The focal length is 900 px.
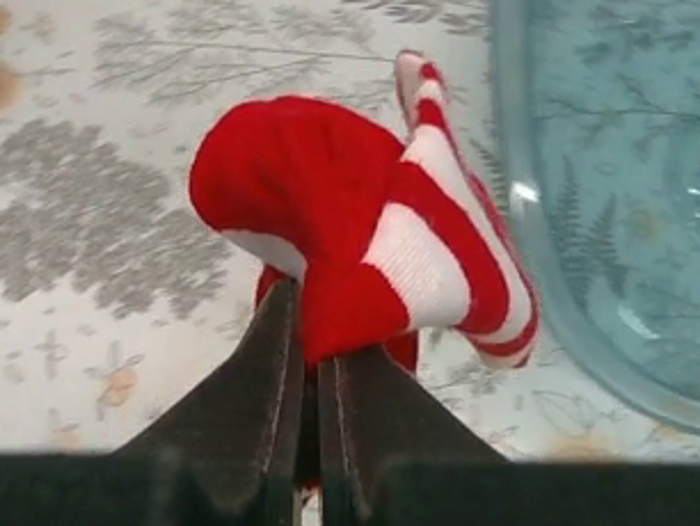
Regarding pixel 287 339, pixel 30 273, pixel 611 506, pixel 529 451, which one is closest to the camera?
pixel 611 506

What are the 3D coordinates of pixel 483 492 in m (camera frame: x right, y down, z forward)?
(0.005, 0.009, 0.035)

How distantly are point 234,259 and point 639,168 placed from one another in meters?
0.189

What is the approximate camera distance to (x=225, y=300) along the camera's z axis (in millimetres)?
398

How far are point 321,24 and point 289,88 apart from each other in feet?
0.129

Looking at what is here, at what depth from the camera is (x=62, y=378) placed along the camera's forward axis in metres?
0.390

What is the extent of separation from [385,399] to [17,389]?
330 millimetres

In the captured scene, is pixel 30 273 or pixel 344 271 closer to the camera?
pixel 344 271

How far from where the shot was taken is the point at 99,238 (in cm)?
40.8

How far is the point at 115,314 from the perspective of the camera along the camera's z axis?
1.304 ft

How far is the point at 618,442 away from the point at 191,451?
32.5cm

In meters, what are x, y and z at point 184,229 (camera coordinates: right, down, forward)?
(-0.076, -0.015, 0.409)

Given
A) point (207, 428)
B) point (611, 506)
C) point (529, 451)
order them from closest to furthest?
point (611, 506)
point (207, 428)
point (529, 451)

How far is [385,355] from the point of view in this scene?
110mm

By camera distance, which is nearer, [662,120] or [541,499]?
[541,499]

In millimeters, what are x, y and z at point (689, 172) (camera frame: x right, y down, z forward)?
(154, -41, 410)

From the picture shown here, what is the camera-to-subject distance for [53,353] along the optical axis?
393mm

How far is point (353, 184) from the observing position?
0.122 meters

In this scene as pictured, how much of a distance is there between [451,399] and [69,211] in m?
0.193

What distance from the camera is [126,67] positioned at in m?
0.436

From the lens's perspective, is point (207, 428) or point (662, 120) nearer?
point (207, 428)

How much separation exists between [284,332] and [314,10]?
0.353m

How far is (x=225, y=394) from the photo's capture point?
0.097 m
